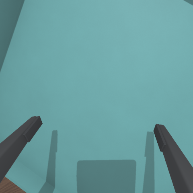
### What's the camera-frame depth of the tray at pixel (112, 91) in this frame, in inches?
4.5

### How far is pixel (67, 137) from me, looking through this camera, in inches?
5.4

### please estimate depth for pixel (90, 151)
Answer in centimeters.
13.3

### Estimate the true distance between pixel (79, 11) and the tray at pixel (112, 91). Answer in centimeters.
8.1

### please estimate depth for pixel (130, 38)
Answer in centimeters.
10.2

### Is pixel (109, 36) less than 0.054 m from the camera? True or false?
False.

